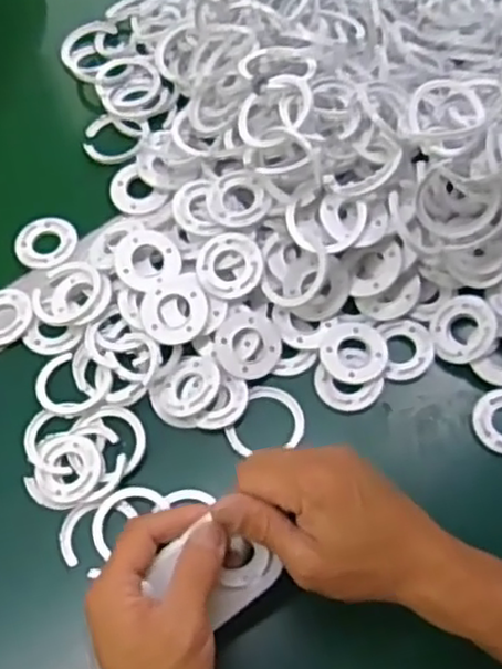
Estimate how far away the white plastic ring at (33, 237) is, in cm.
56.2
